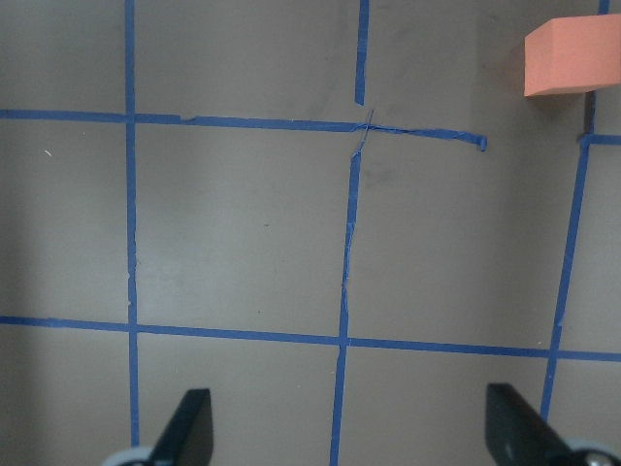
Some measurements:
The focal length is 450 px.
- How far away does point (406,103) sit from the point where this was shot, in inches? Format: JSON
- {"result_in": 18.6}
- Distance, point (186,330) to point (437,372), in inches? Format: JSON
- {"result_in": 11.6}
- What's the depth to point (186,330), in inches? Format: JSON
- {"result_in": 20.7}
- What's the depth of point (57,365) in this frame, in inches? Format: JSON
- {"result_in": 21.4}
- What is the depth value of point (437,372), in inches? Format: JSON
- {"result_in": 20.5}
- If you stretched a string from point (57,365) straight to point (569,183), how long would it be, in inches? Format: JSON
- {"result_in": 24.5}
